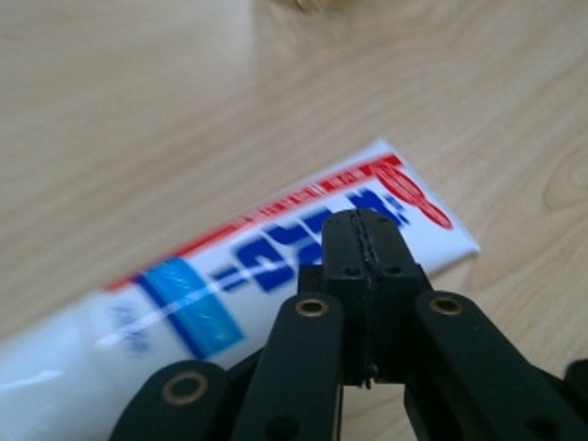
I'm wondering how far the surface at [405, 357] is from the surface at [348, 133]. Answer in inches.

4.9in.

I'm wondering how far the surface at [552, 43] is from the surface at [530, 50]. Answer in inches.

0.7in.

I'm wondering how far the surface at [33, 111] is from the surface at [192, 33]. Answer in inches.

3.3in.

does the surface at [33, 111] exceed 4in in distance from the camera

Yes.

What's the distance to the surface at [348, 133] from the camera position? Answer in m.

0.182m.

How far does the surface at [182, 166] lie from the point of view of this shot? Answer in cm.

17.2cm.

